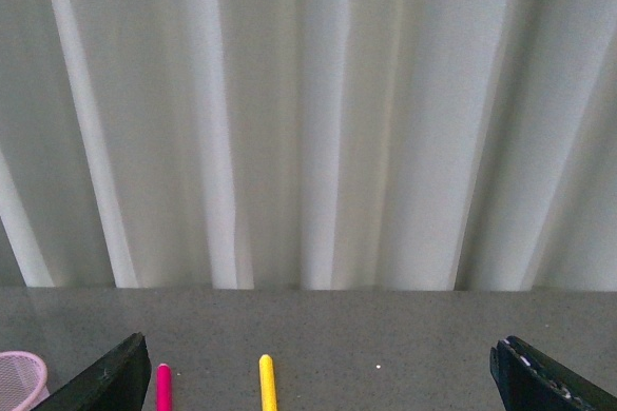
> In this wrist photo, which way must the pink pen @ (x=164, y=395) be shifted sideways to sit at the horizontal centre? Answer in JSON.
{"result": "right"}
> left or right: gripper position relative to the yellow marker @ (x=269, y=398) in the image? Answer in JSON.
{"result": "right"}
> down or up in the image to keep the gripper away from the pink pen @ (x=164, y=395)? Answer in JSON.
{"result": "up"}
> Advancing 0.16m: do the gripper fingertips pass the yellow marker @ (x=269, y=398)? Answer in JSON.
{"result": false}
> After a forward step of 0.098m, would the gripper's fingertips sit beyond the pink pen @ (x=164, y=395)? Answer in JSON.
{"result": false}
